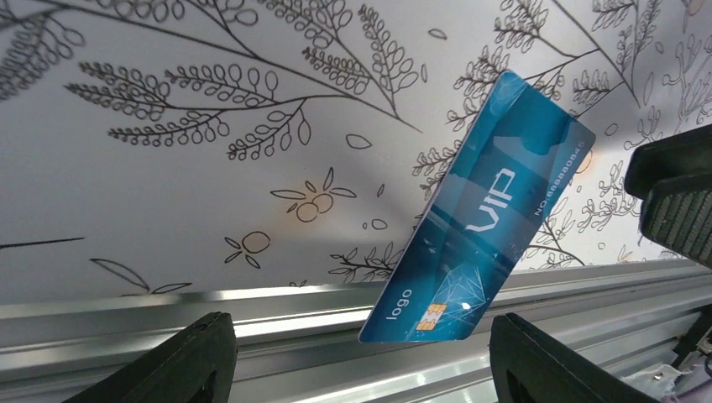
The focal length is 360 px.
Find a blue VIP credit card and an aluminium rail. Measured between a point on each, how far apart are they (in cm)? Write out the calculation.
Blue VIP credit card: at (494, 210), depth ≈ 11.0 cm
Aluminium rail: at (252, 327), depth ≈ 9.0 cm
Gap in the image plane ≈ 7.4 cm
Depth gap = 11.0 - 9.0 = 2.0 cm
Distance = √(gap in the image plane² + depth gap²) = √(7.4² + 2.0²) = 7.7 cm
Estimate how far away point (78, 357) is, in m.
0.073
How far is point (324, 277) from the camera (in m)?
0.092
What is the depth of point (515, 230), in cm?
12.0
